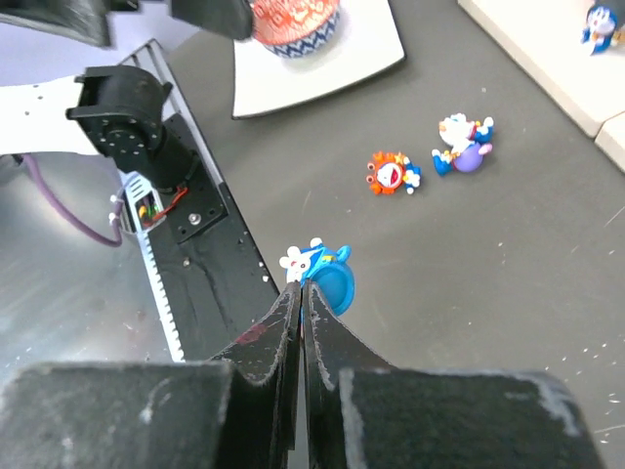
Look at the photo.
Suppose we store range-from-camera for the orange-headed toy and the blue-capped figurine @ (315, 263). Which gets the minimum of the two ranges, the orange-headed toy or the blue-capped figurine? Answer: the blue-capped figurine
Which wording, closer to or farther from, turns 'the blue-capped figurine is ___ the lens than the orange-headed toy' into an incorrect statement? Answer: farther from
